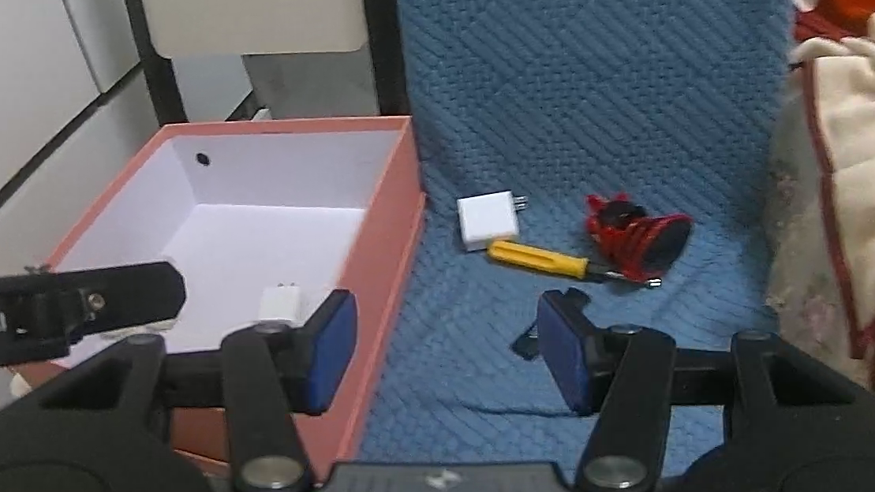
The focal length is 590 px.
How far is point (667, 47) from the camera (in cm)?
49.0
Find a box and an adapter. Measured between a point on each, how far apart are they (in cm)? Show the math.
Box: pixel (390, 220), depth: about 51.0 cm
Adapter: pixel (485, 220), depth: about 57.8 cm
Difference across the image: about 8.9 cm
Depth difference = 57.8 - 51.0 = 6.8 cm
Distance = sqrt(difference across the image^2 + depth difference^2) = sqrt(8.9^2 + 6.8^2) = 11.2 cm
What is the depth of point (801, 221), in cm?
43.7
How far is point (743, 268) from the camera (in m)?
0.508
